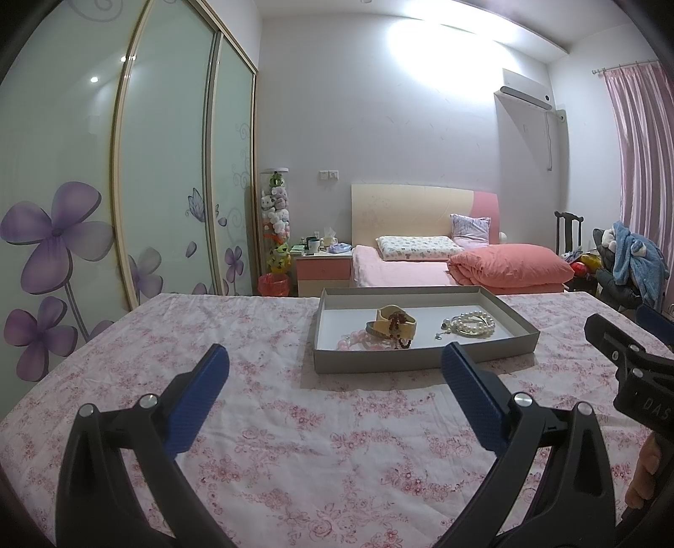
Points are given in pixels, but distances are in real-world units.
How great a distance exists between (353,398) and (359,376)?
1.55 inches

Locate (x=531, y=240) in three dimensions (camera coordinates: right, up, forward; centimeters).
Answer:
(225.9, 39.8, 235.8)

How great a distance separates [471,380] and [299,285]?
212.3 cm

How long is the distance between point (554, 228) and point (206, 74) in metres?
3.787

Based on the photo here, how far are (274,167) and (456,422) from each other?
2418 mm

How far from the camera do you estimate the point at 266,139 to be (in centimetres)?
213.9

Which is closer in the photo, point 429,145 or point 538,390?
point 538,390

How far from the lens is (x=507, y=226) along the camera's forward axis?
7.636 feet

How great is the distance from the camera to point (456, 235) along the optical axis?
2.191 m

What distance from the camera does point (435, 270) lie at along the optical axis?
170.9cm

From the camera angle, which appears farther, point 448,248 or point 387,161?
point 387,161

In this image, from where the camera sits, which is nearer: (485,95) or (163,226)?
(163,226)

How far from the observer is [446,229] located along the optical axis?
2.265 metres

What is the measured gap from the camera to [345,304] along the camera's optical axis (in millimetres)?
486

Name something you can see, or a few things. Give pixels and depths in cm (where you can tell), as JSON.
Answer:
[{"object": "pink bead bracelet", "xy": [358, 338]}, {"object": "shallow grey tray", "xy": [421, 363], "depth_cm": 29.8}, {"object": "worktop", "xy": [261, 422], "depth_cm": 22.3}, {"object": "cream bangle", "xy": [406, 329]}]

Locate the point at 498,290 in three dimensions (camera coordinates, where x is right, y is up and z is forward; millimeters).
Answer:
(846, -78, 1165)

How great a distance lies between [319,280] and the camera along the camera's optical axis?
214.8 cm

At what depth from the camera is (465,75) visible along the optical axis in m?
1.874
